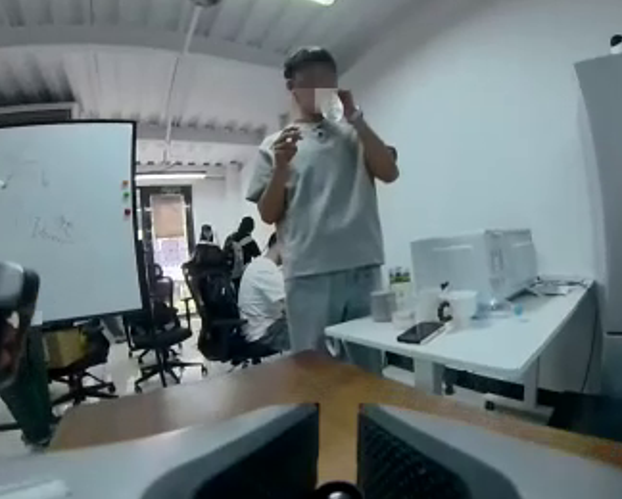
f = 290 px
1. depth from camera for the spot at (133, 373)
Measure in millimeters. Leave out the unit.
2644
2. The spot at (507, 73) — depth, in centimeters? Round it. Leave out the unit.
129
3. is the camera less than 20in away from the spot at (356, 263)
No
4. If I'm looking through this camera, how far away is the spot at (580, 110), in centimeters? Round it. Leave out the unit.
72
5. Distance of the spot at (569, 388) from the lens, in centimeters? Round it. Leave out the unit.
106
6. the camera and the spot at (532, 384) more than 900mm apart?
Yes
